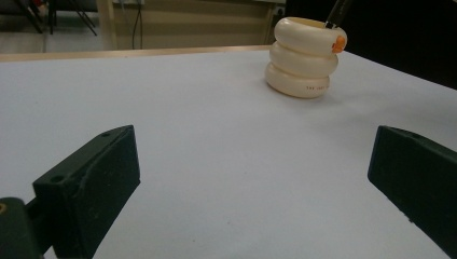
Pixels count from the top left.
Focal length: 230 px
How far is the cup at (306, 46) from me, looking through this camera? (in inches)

The cup at (306, 46) sits about 12.1 inches away.

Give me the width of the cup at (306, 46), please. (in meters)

Something like 0.098 meters.

